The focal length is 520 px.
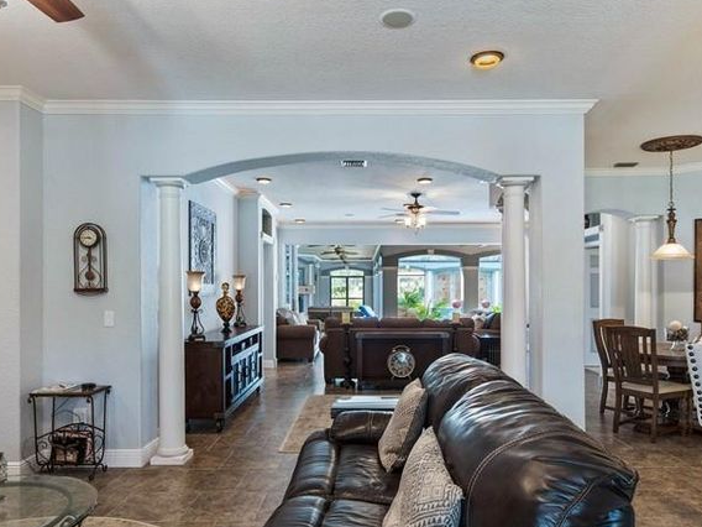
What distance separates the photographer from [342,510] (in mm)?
1996

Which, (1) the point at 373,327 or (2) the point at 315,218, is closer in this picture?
(1) the point at 373,327

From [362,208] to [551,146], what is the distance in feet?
18.0

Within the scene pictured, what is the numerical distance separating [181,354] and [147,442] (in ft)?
2.39

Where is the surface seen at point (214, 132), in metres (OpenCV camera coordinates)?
(-1.04, -0.98, 4.06)

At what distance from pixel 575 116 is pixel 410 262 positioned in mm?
12694

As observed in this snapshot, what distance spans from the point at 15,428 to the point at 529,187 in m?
4.21

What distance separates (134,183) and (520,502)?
372cm

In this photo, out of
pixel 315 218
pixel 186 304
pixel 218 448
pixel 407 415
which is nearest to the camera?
pixel 407 415

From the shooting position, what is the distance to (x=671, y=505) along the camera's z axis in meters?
3.11

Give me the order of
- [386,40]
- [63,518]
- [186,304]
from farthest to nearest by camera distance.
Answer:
[186,304] → [386,40] → [63,518]

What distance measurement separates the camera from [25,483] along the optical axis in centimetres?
245

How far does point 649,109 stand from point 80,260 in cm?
455

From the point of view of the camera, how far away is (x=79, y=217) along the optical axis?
4.03 m

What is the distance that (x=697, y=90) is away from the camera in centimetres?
375

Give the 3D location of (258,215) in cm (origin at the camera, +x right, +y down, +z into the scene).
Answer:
(-140, -70, 805)

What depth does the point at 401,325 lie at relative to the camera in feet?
22.6

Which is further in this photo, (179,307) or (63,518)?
(179,307)

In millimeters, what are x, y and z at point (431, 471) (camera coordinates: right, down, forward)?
(255, 656, 1576)

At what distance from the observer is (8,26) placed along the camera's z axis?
2917 mm

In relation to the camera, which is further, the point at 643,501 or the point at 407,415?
the point at 643,501

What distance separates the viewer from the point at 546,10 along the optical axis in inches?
107

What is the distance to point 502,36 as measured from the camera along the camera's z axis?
2.97 metres
